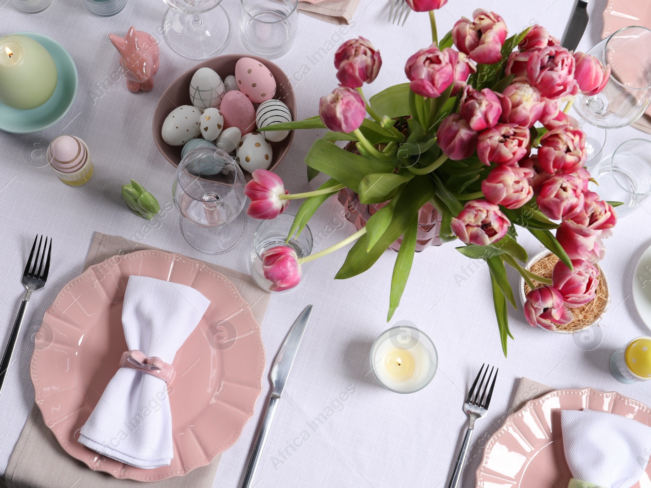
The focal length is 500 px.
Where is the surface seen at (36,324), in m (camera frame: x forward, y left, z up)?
(0.77, 0.46, -0.13)

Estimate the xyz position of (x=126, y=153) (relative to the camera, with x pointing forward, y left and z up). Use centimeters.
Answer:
(83, 34, 15)

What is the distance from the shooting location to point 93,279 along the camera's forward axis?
30.4 inches

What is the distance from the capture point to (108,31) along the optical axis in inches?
33.9

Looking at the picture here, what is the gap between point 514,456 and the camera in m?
0.79

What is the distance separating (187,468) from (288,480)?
6.2 inches

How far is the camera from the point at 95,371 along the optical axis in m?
0.76

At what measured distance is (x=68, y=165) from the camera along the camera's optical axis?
2.43 ft

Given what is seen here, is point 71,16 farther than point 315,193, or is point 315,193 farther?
point 71,16

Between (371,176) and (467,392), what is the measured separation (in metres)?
0.47

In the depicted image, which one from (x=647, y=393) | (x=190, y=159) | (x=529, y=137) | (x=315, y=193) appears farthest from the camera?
(x=647, y=393)

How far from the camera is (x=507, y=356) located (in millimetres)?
833

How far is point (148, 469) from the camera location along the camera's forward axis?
723 mm

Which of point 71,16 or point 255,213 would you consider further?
point 71,16

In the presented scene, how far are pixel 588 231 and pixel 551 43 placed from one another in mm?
176

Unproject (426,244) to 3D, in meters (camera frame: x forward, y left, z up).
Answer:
(0.70, -0.14, 0.00)

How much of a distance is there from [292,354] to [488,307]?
1.12 feet

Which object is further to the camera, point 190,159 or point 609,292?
point 609,292

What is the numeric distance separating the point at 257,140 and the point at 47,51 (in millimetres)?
396

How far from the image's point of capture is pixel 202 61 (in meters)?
0.79

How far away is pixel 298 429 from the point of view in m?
0.79

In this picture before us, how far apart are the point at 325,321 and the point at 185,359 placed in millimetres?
233

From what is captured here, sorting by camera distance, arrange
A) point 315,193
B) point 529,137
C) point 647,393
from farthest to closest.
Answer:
point 647,393, point 315,193, point 529,137
